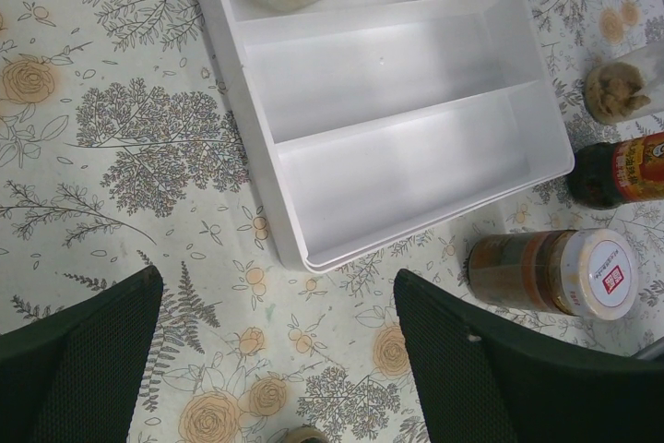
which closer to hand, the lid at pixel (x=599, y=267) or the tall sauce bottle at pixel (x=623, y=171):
The lid.
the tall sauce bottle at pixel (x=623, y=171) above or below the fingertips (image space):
Above.
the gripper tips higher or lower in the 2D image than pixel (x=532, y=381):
Higher.
